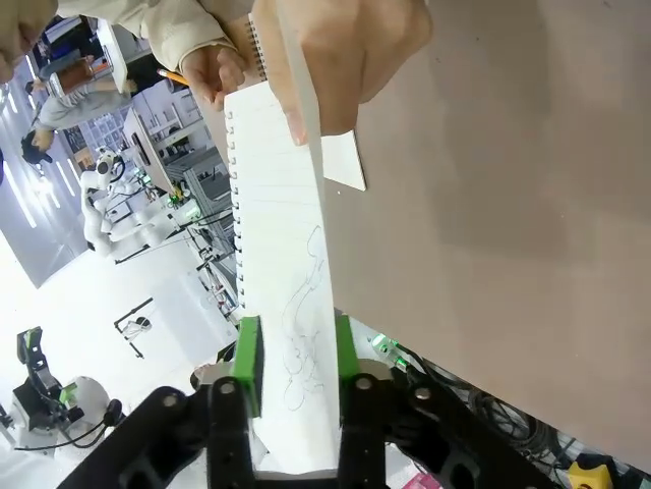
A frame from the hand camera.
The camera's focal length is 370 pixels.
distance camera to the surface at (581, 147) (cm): 17.3
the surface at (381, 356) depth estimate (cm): 78.9
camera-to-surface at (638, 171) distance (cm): 14.7
